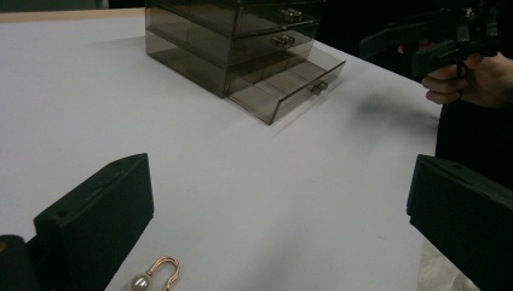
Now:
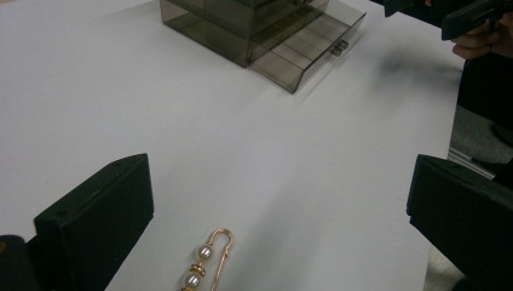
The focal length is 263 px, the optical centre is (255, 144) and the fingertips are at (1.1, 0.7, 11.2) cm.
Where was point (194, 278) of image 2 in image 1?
out of view
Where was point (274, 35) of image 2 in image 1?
[255, 71]
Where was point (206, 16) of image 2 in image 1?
[187, 47]
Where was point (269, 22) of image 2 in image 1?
[249, 57]
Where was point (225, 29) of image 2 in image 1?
[205, 60]
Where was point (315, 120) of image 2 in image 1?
[290, 151]
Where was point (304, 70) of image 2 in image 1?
[280, 101]
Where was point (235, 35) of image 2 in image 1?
[214, 66]
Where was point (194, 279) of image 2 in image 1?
out of view
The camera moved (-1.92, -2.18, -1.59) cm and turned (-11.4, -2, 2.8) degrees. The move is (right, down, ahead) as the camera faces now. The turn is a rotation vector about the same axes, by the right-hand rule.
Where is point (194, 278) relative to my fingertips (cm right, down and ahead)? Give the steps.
Match in image 1: out of view, so can't triangulate
Depth ≈ 15.5 cm
Right of the camera = (x − centre x) × depth / focal length = (194 − 255) × 15.5 / 263 = -3.6 cm
Down from the camera = (y − centre y) × depth / focal length = (278 − 144) × 15.5 / 263 = 7.9 cm
Offset = (right, down, depth) − fingertips = (-3.6, 7.9, 15.5) − (1.1, 0.7, 11.2) = (-4.7, 7.2, 4.3) cm
Between the fingers? no
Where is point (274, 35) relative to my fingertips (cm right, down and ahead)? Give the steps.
Match in image 1: (255, 71)
Lens distortion: small
Corrected for the turn = (255, 71) rotated by (11.4, 2, -2.8) degrees = (259, 10)
Shift in y = 10 − 35 = -25 px
Pixels from centre = 10 − 144 = -134 px
Depth = (focal length × move down − pixels from centre × move ahead) / shift = (263 × (-2.18) − (-134) × (-1.59)) / (-25) = (-573.34 − 213.06) / (-25) = -786.4 / (-25) = 31.5 cm
Right of the camera = (x − centre x) × depth / focal length = (274 − 255) × 31.5 / 263 = 2.3 cm
Down from the camera = (y − centre y) × depth / focal length = (35 − 144) × 31.5 / 263 = -13.1 cm
Offset = (right, down, depth) − fingertips = (2.3, -13.1, 31.5) − (1.1, 0.7, 11.2) = (1.2, -13.8, 20.3) cm
Between the fingers? no
